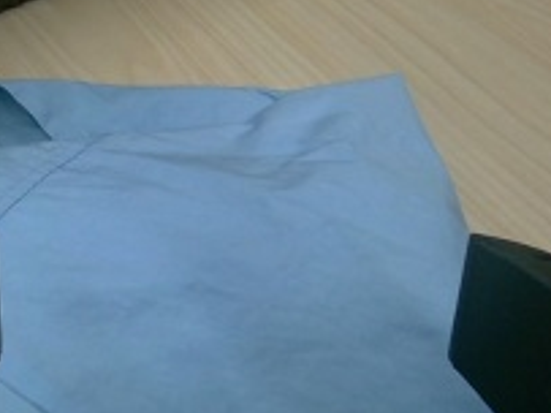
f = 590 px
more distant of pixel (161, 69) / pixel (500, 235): Pixel (161, 69).
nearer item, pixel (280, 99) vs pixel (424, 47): Pixel (280, 99).
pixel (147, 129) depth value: 23.0 cm.
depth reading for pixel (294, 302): 16.9 cm.
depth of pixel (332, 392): 15.9 cm.
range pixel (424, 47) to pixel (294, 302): 16.8 cm.
